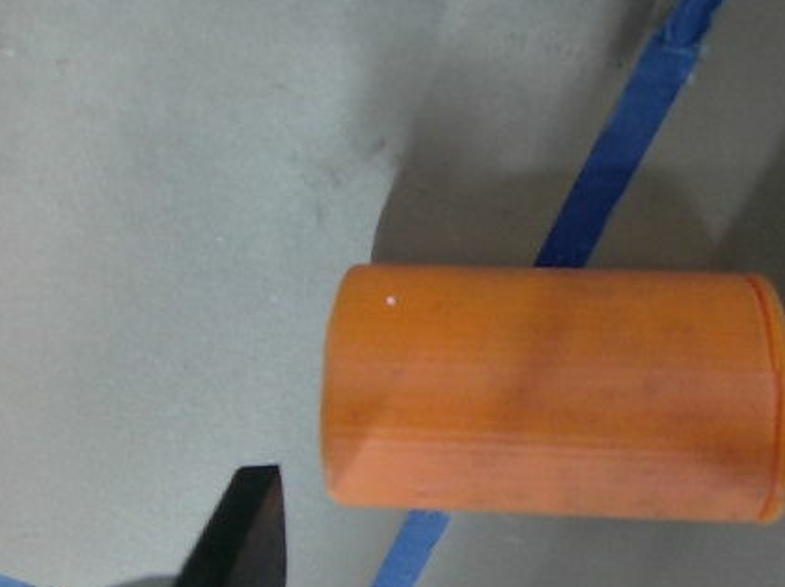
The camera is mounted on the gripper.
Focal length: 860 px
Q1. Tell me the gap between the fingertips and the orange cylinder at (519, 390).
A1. About 0.9 in.

